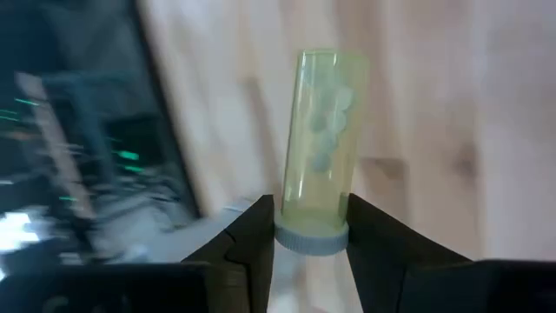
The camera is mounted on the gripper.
fingertip distance (the white cap at (311, 238)): 2.7 cm.
